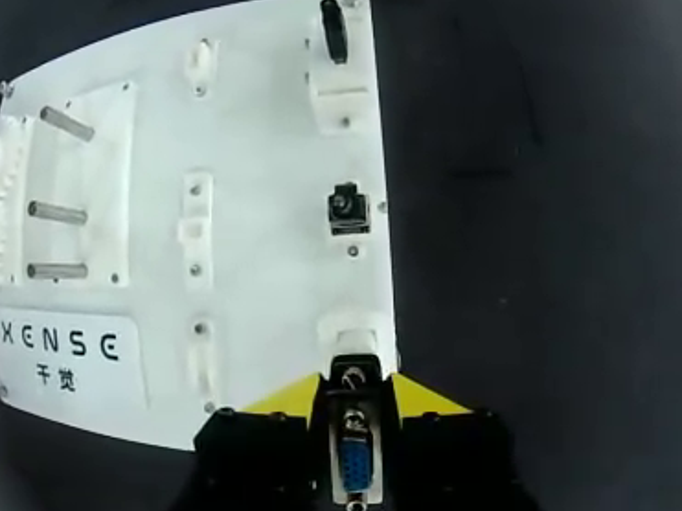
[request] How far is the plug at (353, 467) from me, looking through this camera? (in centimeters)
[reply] 9.8 centimeters.
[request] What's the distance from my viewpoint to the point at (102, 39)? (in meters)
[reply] 0.209 meters.
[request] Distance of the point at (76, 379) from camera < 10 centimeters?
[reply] No.
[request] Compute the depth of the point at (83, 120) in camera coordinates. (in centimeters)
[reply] 19.1 centimeters.
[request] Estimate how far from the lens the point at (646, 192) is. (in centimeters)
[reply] 17.8 centimeters.
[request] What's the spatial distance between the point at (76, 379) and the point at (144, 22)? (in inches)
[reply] 9.2 inches.
